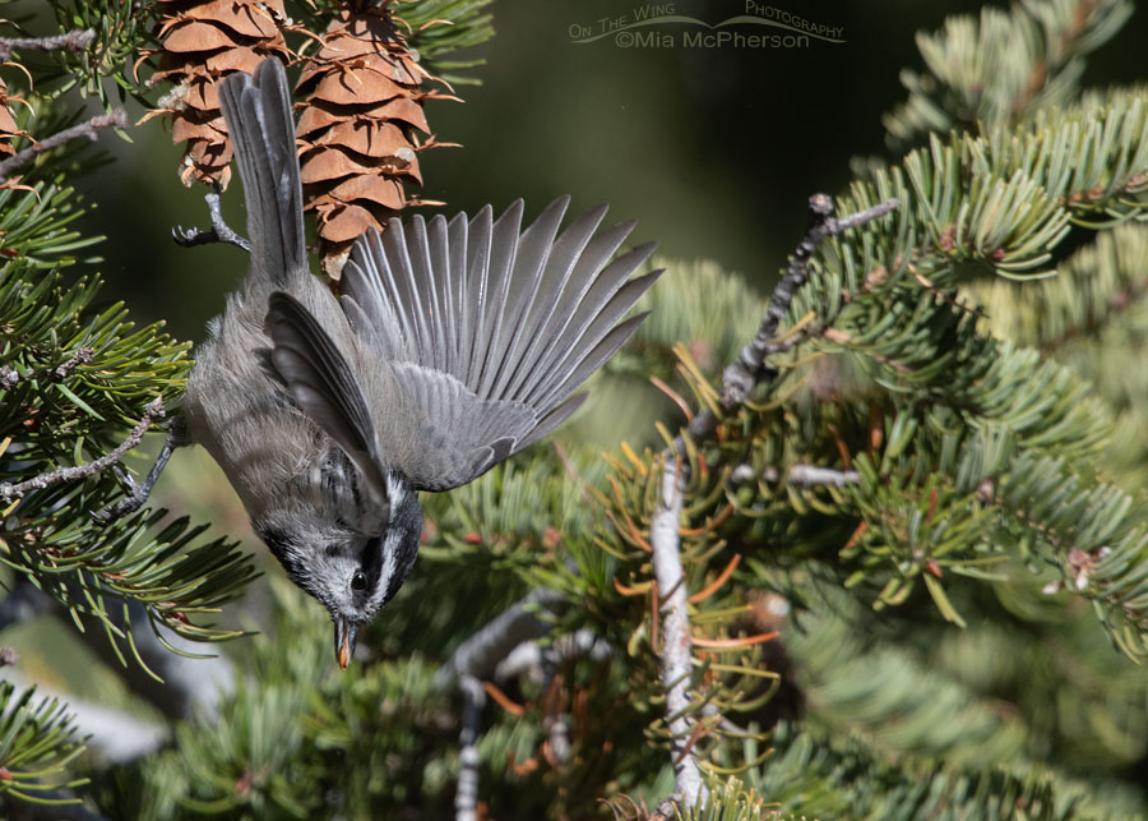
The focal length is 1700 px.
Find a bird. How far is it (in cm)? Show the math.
Position in the image: (392, 359)
Endpoints: (254, 527), (555, 201)
Size in pixels = √((555 - 254)² + (527 - 201)²) = 444 px
True size ≈ 9.8 cm
Distance from the camera = focal length · true size / size in pixels = 1700 · 9.8 / 444 = 37.5 cm
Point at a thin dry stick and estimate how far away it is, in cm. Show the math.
Position in the image: (680, 475)
Endpoints: (685, 807), (818, 194)
Size in pixels = √((818 - 685)² + (807 - 194)²) = 627 px
True size ≈ 11.9 cm
Distance from the camera = focal length · true size / size in pixels = 1700 · 11.9 / 627 = 32.3 cm
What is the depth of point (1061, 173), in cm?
32.7
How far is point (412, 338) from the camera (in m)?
0.40
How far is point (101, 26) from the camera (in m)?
0.30
